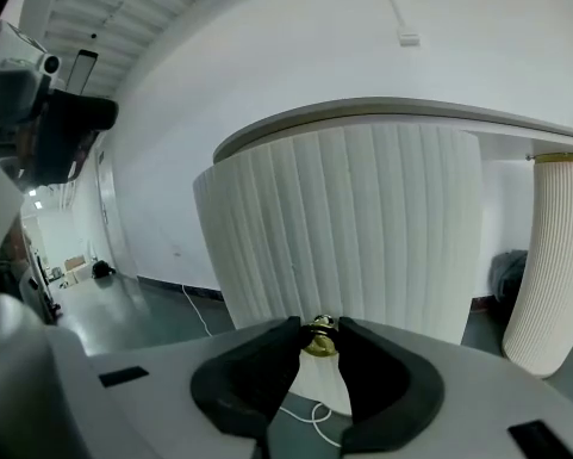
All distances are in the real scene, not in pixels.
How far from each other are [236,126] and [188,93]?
577mm

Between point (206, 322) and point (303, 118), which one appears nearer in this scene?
point (303, 118)

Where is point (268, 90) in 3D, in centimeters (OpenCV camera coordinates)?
(-11.4, -71.3, 79.7)

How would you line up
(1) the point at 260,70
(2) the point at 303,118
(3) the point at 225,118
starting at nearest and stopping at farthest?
(2) the point at 303,118, (1) the point at 260,70, (3) the point at 225,118

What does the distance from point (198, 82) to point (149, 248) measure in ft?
5.109

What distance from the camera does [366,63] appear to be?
0.572 meters

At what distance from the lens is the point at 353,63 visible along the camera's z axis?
1.954 ft

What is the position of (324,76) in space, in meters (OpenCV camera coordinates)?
(0.150, -0.705, 0.667)

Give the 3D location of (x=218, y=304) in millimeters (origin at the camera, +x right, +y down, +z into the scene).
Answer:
(-522, 560, 1294)

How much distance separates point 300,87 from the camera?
0.726m

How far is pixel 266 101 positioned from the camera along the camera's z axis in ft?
2.684

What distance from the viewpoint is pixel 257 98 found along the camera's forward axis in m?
0.833

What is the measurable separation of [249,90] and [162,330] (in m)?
1.714

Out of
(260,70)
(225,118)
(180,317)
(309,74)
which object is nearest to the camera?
(309,74)

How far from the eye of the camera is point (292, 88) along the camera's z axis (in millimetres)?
744

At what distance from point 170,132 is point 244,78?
0.727 m

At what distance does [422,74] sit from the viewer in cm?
48.0

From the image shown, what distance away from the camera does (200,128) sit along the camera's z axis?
3.421 ft

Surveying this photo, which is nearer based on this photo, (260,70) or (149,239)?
(260,70)

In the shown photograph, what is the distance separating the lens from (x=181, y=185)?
4.006 ft

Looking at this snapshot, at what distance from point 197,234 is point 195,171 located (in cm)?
43.3

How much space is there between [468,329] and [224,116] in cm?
169.5

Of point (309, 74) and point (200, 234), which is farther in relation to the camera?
point (200, 234)
